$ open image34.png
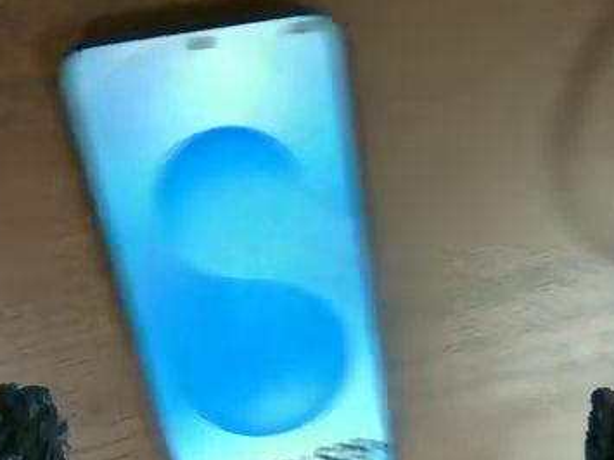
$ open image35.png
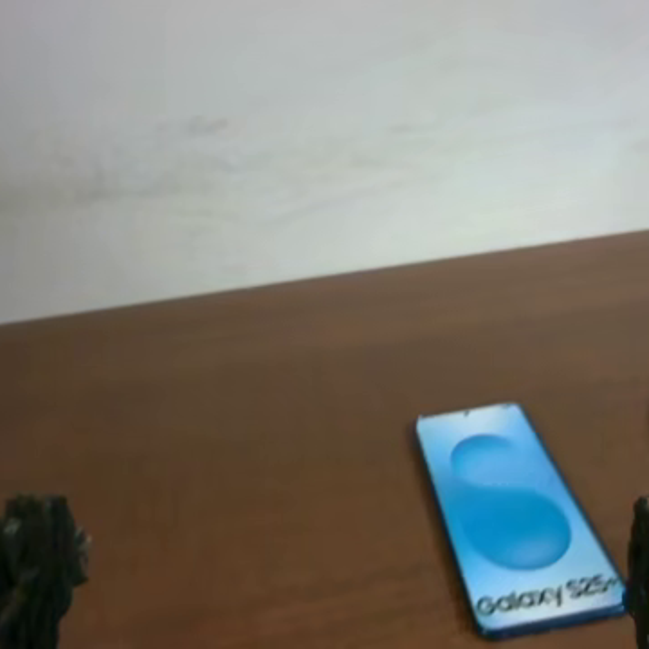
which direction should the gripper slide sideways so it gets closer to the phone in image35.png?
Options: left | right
right
